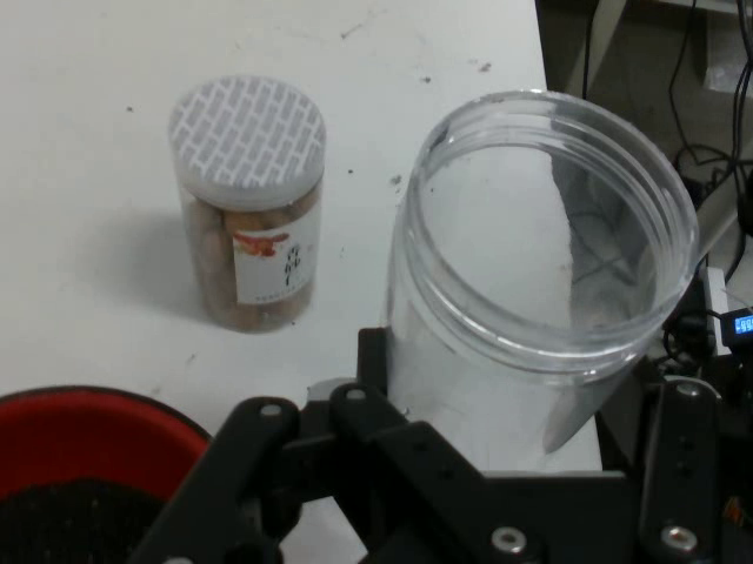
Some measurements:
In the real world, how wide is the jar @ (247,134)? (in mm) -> Probably around 58 mm.
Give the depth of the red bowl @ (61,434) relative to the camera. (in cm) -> Roughly 29.1 cm from the viewpoint.
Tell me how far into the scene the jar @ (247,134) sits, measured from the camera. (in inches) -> The camera is 11.5 in from the jar @ (247,134).
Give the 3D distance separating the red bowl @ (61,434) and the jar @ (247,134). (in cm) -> Looks like 14.3 cm.
